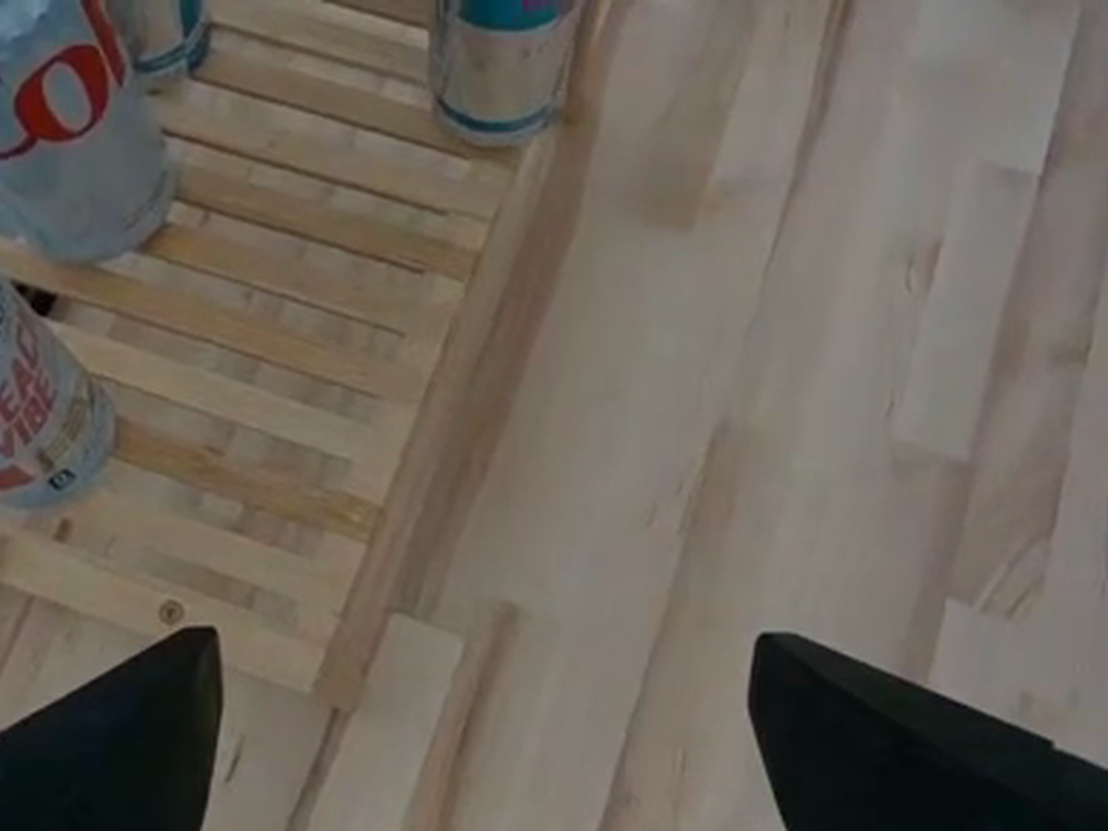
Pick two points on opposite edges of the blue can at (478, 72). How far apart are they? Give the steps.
Real size ≈ 4.8 cm
Endpoints: (432, 72), (563, 72)
Size in the image = 563 - 432 = 131 px
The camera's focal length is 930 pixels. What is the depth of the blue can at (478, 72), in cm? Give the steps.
Depth = focal length · real size / size in the image = 930 · 4.8 / 131 = 34.1 cm
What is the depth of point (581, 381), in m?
0.520
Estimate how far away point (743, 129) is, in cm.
55.9
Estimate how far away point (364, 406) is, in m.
0.347
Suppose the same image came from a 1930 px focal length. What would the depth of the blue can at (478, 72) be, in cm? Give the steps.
Depth = focal length · real size / size in the image = 1930 · 4.8 / 131 = 70.7 cm
